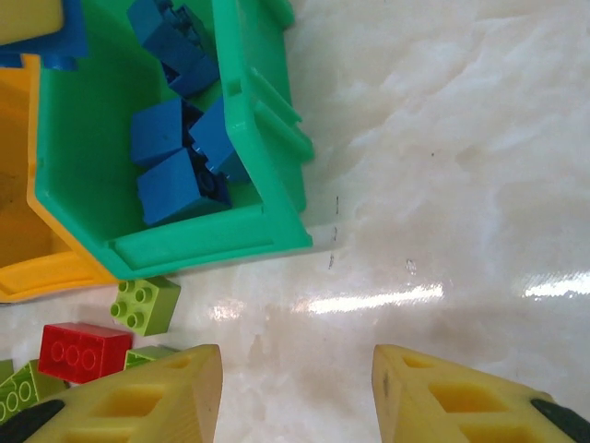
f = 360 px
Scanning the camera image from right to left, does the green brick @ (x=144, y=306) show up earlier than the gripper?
no
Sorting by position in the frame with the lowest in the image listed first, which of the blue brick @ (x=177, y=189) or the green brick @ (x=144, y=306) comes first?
the green brick
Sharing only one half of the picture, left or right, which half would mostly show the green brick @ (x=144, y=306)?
left
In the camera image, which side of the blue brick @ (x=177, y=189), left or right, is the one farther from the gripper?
left
